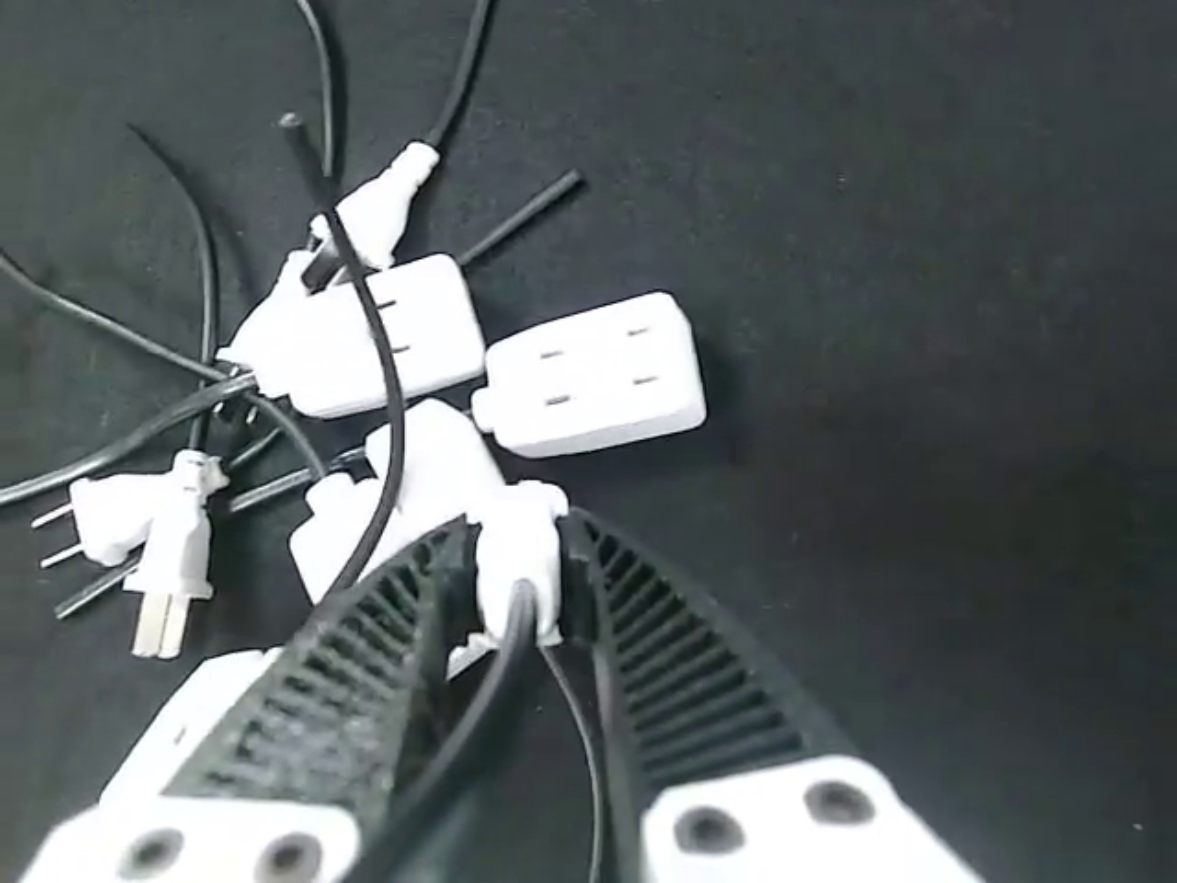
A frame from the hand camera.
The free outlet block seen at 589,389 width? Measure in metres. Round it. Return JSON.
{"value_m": 0.03}

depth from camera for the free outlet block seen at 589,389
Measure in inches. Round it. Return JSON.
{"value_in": 8}

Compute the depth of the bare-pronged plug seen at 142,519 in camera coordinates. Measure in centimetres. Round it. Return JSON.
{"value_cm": 23}

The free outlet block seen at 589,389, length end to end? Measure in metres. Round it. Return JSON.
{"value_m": 0.05}

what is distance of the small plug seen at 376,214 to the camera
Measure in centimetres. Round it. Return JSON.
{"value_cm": 23}

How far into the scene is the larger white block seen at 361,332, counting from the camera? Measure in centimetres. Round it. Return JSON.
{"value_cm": 21}

